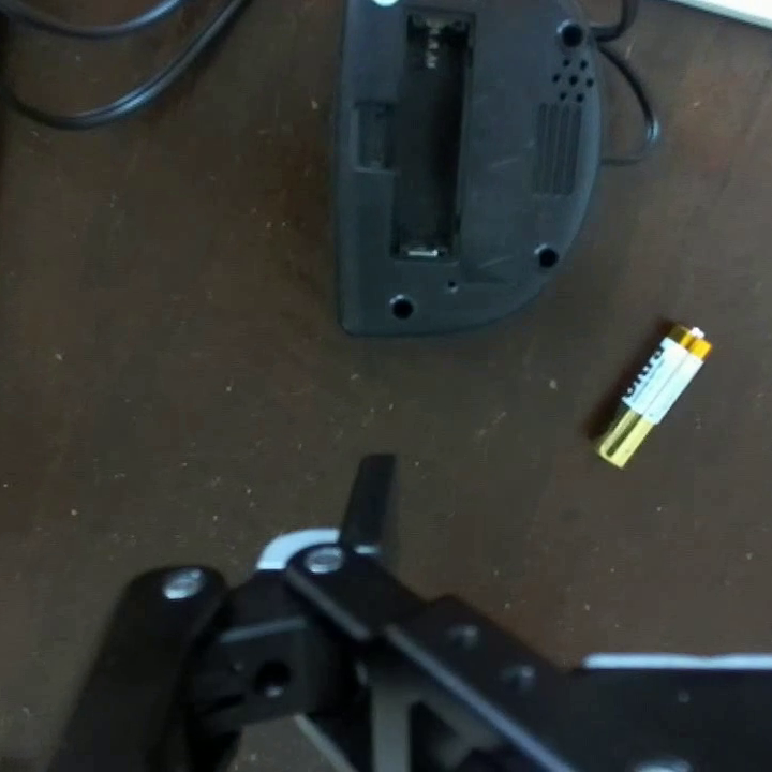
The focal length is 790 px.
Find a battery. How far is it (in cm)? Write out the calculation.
Pixel: (665, 376)
Endpoints: (606, 459), (699, 329)
Size in the image = √((699 - 606)² + (459 - 329)²) = 160 px
True size ≈ 5.1 cm
Distance from the camera = focal length · true size / size in the image = 790 · 5.1 / 160 = 25.2 cm
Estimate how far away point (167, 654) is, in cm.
9.3
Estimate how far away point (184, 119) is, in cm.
22.3
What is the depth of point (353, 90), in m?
0.186
